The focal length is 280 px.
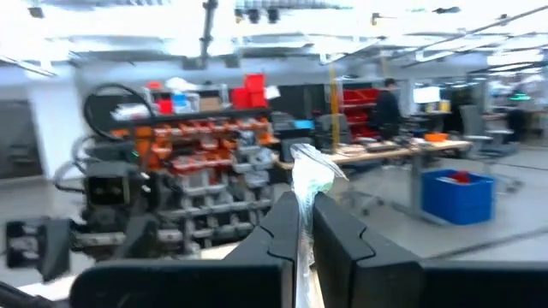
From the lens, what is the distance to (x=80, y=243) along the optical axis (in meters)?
0.31

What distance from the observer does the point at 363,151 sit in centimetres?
246.1

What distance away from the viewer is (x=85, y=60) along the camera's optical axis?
4425mm

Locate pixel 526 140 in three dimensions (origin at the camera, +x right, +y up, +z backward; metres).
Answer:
(4.616, 0.274, -5.038)

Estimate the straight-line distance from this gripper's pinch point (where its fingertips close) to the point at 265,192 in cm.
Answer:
210.2

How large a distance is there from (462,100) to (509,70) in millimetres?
1077

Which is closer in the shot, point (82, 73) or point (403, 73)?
point (82, 73)

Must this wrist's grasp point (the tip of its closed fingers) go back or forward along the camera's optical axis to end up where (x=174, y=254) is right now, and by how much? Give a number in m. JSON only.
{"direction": "forward", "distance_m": 0.249}

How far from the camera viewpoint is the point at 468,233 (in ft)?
7.71

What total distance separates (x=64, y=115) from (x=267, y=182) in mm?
4137

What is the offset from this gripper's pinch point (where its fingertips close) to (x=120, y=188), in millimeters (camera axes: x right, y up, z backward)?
(-199, -22, -226)

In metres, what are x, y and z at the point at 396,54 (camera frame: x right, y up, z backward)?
(2.241, 1.867, -5.066)

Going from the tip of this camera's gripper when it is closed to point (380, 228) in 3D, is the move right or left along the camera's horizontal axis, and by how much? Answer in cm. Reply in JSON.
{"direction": "right", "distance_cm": 98.4}

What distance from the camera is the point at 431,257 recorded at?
206.3 cm

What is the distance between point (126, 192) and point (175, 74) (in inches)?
190.96

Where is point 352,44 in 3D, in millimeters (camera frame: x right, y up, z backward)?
(1403, 2014, -5011)

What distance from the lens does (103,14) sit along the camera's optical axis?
12.031 ft

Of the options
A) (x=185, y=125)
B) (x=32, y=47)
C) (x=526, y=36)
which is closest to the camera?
(x=185, y=125)

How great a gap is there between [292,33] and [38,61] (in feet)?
13.36

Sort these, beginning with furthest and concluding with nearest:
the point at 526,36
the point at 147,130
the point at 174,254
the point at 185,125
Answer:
the point at 526,36 > the point at 147,130 > the point at 185,125 > the point at 174,254

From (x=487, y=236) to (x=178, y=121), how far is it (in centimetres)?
265.1

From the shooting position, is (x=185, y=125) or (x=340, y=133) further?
(x=340, y=133)

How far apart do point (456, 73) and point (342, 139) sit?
3.79 metres

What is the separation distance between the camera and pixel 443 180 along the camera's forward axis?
2628 mm

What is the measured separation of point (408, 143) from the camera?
259.1 centimetres

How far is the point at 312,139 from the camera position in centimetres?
247.3

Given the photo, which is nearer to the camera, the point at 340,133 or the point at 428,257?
the point at 428,257
